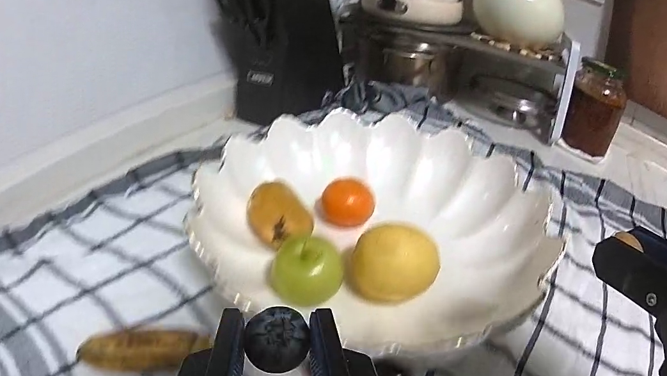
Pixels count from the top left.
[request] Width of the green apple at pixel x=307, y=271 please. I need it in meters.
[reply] 0.048
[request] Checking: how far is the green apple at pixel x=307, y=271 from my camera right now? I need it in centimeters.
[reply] 25.1
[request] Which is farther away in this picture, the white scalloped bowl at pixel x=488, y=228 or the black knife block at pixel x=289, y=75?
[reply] black knife block
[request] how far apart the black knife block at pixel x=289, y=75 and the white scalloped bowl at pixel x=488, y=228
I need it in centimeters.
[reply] 31.0
